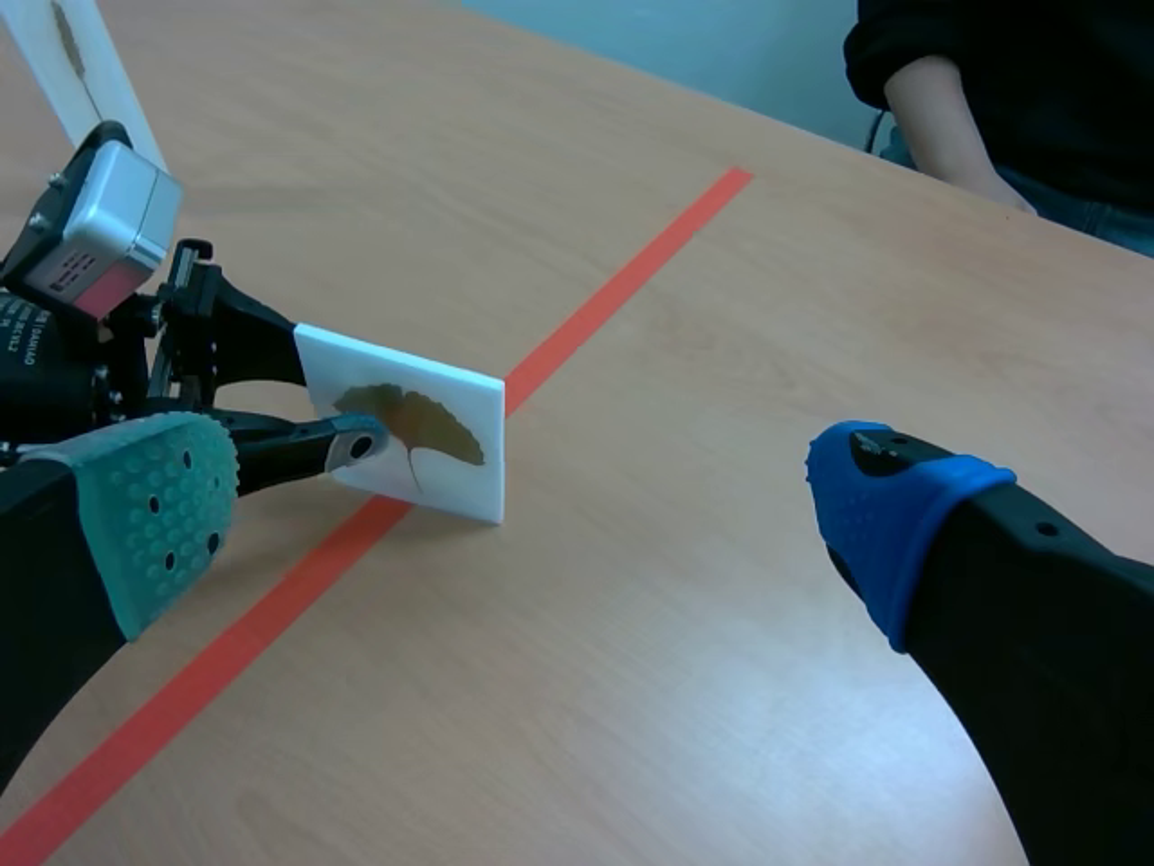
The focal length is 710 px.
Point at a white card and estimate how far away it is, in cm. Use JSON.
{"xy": [62, 36], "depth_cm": 40.0}
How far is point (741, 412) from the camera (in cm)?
40.2
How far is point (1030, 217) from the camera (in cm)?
53.7
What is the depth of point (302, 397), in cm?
39.3
